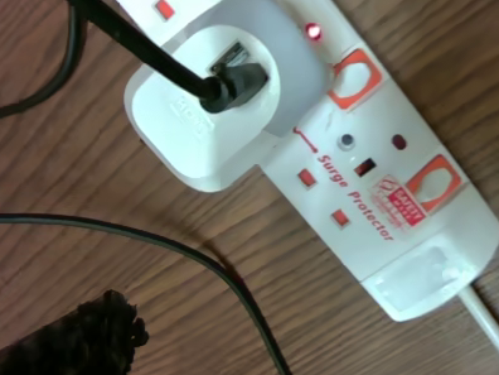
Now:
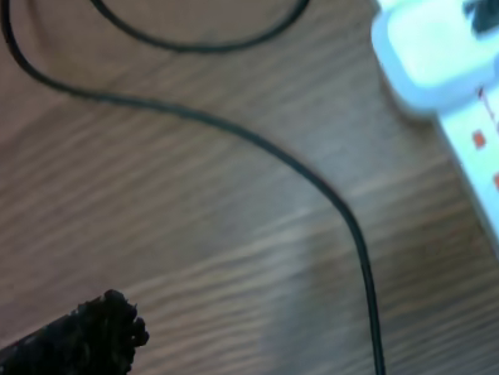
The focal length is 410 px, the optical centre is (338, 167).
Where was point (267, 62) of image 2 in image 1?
[72, 113]
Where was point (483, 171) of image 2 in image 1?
[319, 211]
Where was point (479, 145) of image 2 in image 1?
[309, 186]
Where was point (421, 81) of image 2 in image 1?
[193, 174]
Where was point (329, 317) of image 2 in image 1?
[230, 343]
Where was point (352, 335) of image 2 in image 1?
[255, 353]
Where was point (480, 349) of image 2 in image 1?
[373, 344]
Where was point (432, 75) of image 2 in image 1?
[202, 165]
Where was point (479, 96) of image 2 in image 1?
[295, 134]
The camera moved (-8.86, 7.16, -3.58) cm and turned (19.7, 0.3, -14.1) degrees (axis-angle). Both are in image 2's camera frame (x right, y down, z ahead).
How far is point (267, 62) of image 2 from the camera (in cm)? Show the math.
Match in image 1: (72, 113)
Lens distortion: small
Corrected for the turn = (72, 113) rotated by (-19.7, -0.3, 14.1) degrees = (76, 190)
Parallax in x = 76 - 267 = -191 px
Pixels from centre = 76 - 338 = -262 px
Depth = (focal length · move right - pixels from centre · move ahead) / parallax = (410 · (-8.86) - (-262) · (-3.58)) / (-191) = (-3632.6 - 937.96) / (-191) = -4570.56 / (-191) = 23.9 cm
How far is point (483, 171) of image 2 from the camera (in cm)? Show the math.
Match in image 1: (319, 211)
Lens distortion: small
Corrected for the turn = (319, 211) rotated by (-19.7, -0.3, 14.1) degrees = (285, 357)
Parallax in x = 285 - 483 = -198 px
Pixels from centre = 285 - 338 = -53 px
Depth = (focal length · move right - pixels from centre · move ahead) / parallax = (410 · (-8.86) - (-53) · (-3.58)) / (-198) = (-3632.6 - 189.74) / (-198) = -3822.34 / (-198) = 19.3 cm
